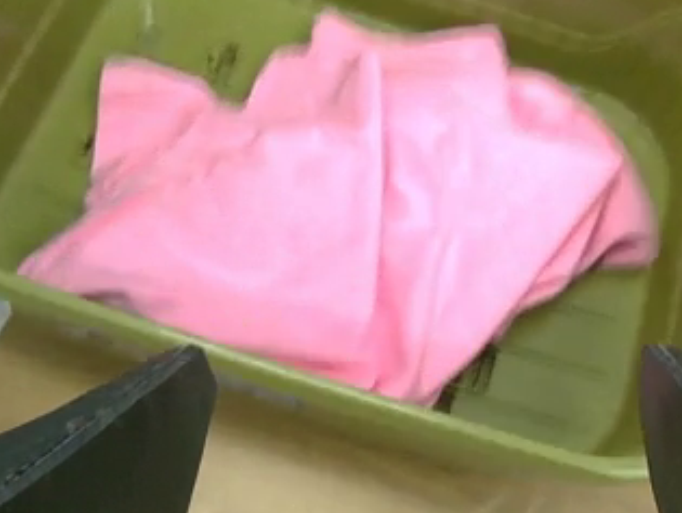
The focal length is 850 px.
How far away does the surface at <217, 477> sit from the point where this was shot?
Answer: 44.2 cm
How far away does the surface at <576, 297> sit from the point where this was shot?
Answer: 46.5 cm
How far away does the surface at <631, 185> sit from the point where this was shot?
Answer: 45.0 cm
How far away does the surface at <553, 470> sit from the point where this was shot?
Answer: 29.3 cm
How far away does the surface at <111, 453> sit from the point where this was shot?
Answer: 11.5 cm
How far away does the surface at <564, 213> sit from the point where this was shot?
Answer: 42.9 cm
